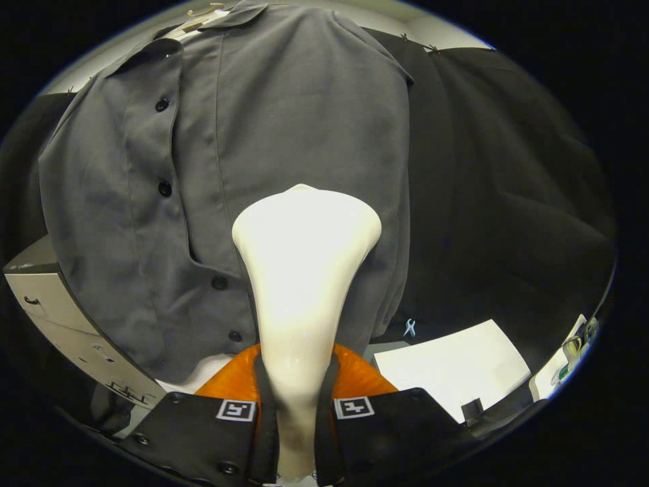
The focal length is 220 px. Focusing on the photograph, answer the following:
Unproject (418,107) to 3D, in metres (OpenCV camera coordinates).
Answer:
(0.481, -0.738, 0.763)

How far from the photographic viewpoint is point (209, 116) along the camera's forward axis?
0.511ft

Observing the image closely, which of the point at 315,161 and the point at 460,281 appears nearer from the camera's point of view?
the point at 315,161

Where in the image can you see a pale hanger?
(202,17)

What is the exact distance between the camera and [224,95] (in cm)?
15.3

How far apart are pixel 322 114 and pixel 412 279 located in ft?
3.961

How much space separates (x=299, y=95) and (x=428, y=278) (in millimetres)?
1228

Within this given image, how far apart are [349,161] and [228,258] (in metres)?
0.155

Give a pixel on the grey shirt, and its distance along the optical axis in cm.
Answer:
(236, 135), 17.0 cm

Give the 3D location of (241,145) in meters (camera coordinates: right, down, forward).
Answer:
(-0.074, -0.107, 0.174)

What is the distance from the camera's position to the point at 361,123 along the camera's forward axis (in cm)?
18.5

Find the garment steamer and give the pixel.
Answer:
[303,270]

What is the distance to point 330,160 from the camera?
19.0 centimetres

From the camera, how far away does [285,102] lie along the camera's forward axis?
0.170 m

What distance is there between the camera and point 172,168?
0.161m

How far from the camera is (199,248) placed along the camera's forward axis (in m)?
0.182

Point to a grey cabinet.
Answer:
(60, 304)

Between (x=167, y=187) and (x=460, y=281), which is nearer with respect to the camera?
(x=167, y=187)

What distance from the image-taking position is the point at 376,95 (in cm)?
17.8

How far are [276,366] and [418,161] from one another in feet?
3.481
